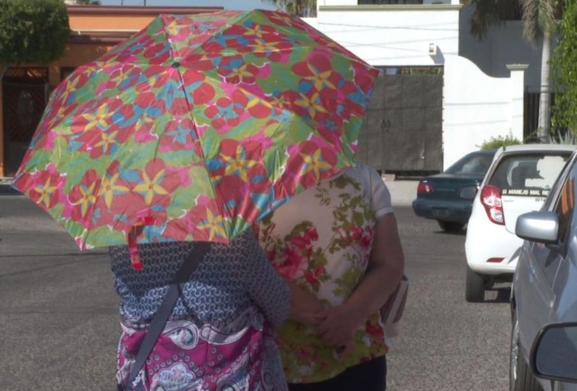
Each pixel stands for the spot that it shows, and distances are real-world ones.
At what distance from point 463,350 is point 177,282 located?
5290mm

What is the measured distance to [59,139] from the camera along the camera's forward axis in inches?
115

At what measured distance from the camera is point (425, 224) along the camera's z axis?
17.4 meters

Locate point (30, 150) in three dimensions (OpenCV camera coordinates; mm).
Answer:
(-770, -133, 3018)

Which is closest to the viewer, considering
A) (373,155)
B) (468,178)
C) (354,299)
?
(354,299)

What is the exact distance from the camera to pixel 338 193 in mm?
3201

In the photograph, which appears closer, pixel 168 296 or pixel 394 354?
pixel 168 296

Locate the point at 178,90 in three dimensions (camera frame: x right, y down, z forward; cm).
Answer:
(-30, -29, 280)

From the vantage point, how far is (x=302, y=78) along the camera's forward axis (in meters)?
2.99

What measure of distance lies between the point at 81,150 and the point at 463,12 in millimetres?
30546

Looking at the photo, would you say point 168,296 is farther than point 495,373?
No

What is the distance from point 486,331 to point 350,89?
568 cm

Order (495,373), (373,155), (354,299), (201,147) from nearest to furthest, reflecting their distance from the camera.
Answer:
1. (201,147)
2. (354,299)
3. (495,373)
4. (373,155)

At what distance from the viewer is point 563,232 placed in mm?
4379

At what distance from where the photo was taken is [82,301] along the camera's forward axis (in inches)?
384

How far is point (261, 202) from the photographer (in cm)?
273

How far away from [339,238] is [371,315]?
0.28m

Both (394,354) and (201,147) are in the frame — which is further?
(394,354)

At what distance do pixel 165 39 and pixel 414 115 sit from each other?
24095 millimetres

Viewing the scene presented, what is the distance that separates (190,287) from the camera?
2730 mm

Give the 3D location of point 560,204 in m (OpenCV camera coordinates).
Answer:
(1.34, 0.04, 4.97)

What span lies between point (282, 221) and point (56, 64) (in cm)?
2782

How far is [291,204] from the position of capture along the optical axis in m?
3.17
